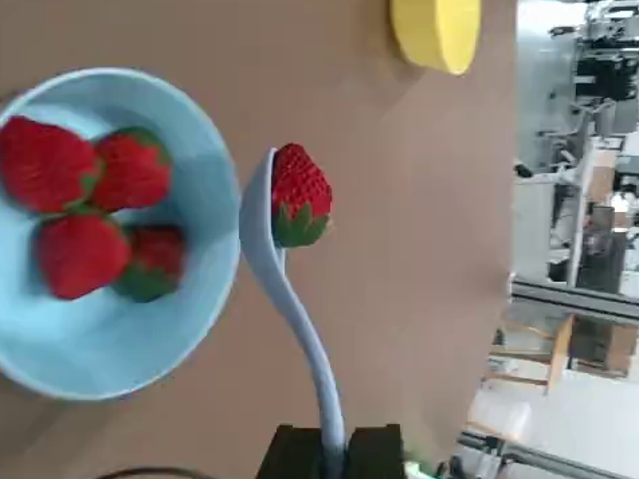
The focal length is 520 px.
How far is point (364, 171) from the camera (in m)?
0.444
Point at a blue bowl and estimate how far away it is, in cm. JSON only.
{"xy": [94, 348], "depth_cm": 21.2}
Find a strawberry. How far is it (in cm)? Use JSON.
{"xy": [47, 164], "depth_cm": 17.7}
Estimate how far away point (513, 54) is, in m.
0.818
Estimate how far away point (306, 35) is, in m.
0.339
